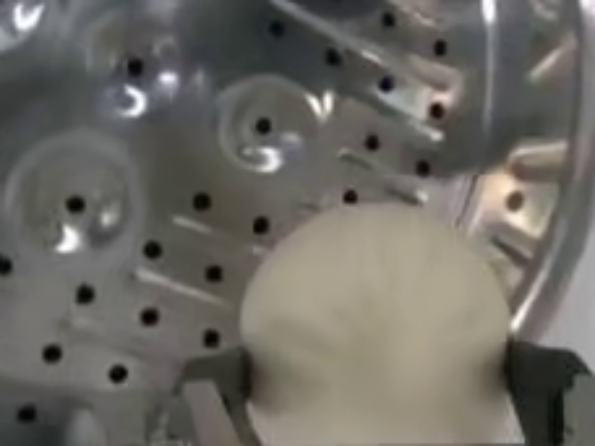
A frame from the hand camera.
> Looking at this photo, what's the depth of the perforated tray located at (x=90, y=66)?
A: 297 millimetres B: 124 millimetres C: 459 millimetres D: 192 millimetres
A
> Estimate depth: point (x=465, y=118).
A: 577 millimetres B: 114 millimetres C: 336 millimetres D: 196 millimetres
C
> Estimate how far from the lens point (x=63, y=431) is.
A: 316 millimetres B: 192 millimetres
A
> Depth estimate for point (x=257, y=144), please.
A: 319 millimetres B: 110 millimetres C: 188 millimetres
A
